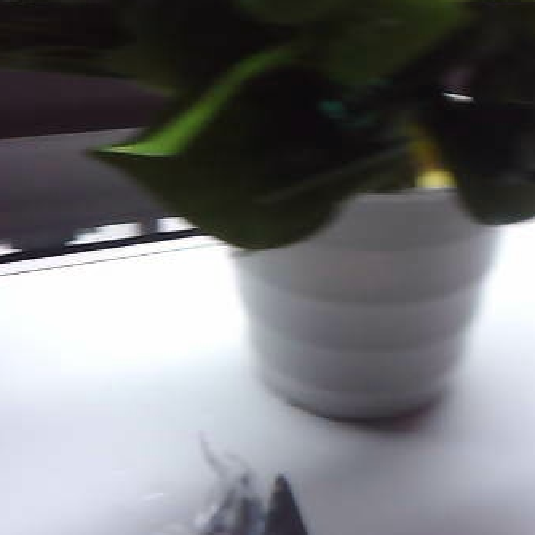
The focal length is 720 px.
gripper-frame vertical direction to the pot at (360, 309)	down
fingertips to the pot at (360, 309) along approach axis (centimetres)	19.1
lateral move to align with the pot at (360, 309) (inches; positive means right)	0.8
